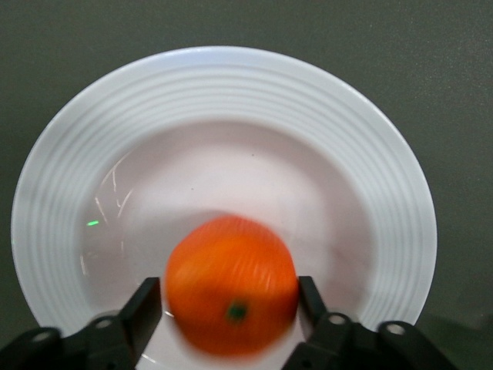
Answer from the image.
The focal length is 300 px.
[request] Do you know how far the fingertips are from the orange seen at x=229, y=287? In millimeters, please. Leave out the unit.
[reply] 43
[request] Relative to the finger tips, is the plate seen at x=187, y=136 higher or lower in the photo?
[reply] higher
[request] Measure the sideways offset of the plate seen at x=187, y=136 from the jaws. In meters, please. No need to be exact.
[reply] left by 0.02
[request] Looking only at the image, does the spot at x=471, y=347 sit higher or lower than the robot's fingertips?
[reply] lower
